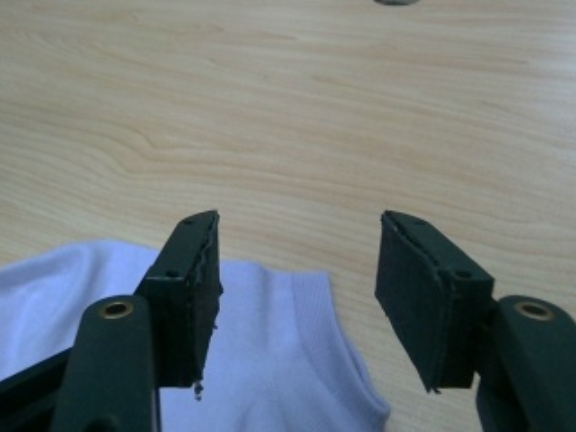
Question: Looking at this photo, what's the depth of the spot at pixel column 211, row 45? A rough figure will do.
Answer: 0.33m, roughly.

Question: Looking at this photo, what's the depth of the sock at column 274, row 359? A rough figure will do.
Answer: 0.16m, roughly.

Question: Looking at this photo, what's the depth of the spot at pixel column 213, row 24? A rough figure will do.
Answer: 0.36m, roughly.

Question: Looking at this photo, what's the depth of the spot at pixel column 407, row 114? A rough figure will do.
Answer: 0.26m, roughly.

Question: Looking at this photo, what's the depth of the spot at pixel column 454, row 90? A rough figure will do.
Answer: 0.27m, roughly.

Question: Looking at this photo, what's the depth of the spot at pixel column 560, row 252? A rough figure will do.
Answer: 0.18m, roughly.

